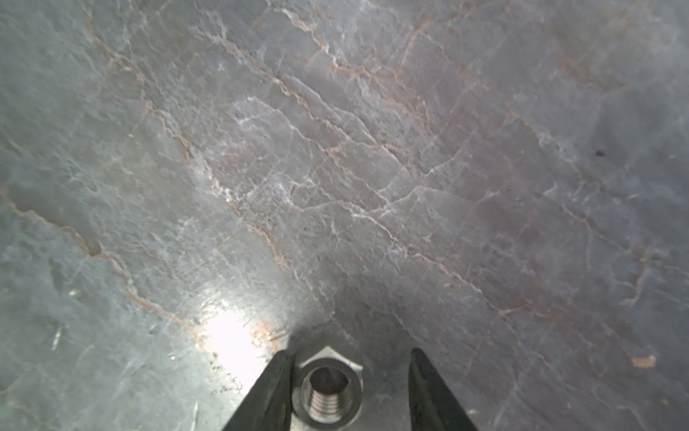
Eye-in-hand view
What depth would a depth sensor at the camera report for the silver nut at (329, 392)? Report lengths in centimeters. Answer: about 9.9 cm
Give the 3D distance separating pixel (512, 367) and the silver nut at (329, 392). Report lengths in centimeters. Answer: about 6.8 cm
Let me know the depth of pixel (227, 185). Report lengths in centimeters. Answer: about 10.2 cm
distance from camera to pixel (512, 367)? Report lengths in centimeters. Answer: about 10.0 cm
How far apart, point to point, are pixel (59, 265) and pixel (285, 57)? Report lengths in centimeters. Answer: about 11.0 cm
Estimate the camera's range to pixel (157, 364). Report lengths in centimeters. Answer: about 10.2 cm
